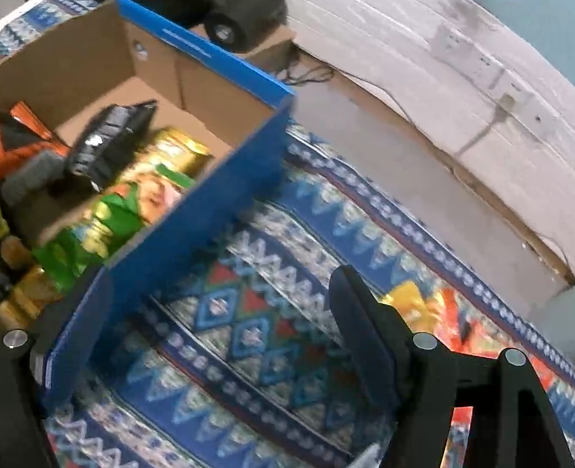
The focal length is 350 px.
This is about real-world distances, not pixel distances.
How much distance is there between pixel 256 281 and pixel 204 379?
8.7cm

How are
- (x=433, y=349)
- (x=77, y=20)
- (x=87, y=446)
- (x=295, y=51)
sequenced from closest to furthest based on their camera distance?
1. (x=433, y=349)
2. (x=87, y=446)
3. (x=77, y=20)
4. (x=295, y=51)

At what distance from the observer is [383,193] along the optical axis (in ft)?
1.053

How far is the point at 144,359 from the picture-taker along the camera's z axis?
23.4 cm

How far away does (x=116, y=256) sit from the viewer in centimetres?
16.2

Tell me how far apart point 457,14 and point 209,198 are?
67.5 centimetres

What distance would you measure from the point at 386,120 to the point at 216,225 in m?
0.745

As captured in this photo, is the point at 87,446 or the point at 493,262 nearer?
the point at 87,446

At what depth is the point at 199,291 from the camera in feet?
0.863

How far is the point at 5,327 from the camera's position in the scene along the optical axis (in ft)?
0.719

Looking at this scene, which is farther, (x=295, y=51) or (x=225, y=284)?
(x=295, y=51)

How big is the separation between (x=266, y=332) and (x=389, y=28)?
0.723 m

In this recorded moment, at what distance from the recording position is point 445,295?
279mm

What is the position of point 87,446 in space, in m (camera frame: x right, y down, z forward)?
(-0.138, 0.172, 0.197)

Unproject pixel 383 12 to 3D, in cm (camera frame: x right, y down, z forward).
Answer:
(24.3, -48.1, 65.1)

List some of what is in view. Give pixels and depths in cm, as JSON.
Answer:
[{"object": "blue patterned cloth", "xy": [246, 340], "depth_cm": 26.2}, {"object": "black bag", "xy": [111, 138], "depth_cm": 26.0}, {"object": "blue-edged cardboard box", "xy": [200, 41], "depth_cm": 23.8}, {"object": "green bag", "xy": [117, 211], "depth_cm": 19.9}, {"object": "dark speaker", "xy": [240, 8], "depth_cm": 66.9}]

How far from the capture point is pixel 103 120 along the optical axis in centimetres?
27.0

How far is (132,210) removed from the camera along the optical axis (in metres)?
0.206
